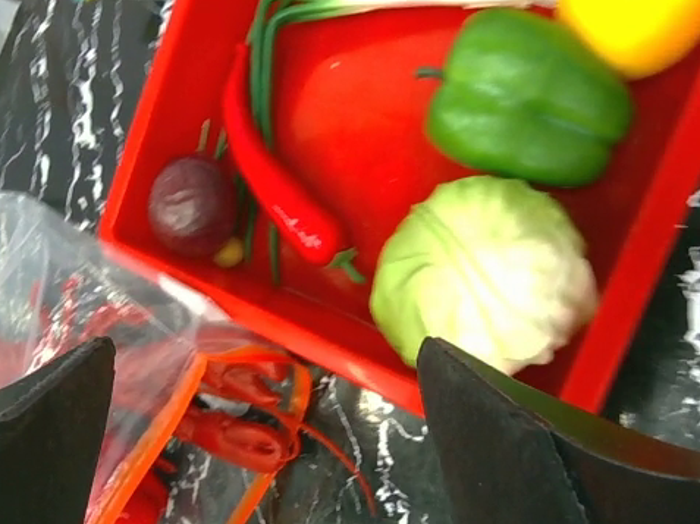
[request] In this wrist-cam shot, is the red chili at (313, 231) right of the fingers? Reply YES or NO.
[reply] YES
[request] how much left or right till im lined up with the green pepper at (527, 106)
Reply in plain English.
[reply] I need to move sideways to line up with the green pepper at (527, 106), and the move is 115 millimetres right.
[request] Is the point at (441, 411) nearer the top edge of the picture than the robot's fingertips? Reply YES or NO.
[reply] NO.
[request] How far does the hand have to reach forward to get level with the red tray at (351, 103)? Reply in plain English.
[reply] Along the gripper's pointing direction, the red tray at (351, 103) lies ahead of the fingertips by 242 millimetres.
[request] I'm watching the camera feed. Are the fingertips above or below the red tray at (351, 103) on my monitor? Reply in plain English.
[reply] In the shot, the fingertips are below the red tray at (351, 103).
